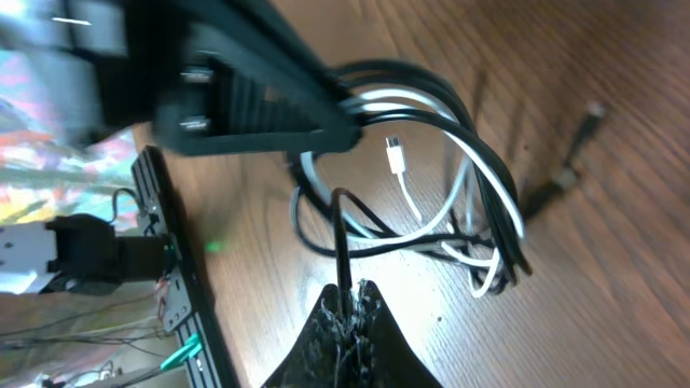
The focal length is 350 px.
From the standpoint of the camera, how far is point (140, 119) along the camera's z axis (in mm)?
136

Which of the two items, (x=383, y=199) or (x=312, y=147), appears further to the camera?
(x=383, y=199)

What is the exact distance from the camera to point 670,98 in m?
0.23

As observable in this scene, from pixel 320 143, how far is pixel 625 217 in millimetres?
222

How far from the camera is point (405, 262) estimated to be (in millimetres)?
317

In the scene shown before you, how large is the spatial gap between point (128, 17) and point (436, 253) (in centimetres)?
26.6

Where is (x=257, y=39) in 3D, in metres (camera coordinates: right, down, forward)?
(-0.030, -0.054, 0.122)

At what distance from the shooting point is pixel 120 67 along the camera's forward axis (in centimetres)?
11.4

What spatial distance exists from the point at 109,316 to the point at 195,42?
5.978 ft

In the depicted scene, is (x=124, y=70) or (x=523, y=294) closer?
(x=124, y=70)

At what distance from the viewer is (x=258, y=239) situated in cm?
43.1

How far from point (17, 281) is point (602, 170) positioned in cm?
51.5

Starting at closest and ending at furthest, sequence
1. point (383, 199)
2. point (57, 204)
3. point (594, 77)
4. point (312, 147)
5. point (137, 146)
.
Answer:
1. point (312, 147)
2. point (594, 77)
3. point (383, 199)
4. point (137, 146)
5. point (57, 204)

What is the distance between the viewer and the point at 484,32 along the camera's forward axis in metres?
0.30

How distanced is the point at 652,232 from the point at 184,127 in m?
0.28

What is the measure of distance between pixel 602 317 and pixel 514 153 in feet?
0.42

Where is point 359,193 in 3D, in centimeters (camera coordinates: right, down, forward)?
(1.8, 0.1, 35.4)

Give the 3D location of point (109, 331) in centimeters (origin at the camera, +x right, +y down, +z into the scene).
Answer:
(-102.1, 61.2, 152.3)

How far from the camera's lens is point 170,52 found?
119 mm

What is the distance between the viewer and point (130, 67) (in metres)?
0.12

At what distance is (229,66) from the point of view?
12.3cm

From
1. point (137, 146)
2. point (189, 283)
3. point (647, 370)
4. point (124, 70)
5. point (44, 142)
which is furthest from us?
point (44, 142)
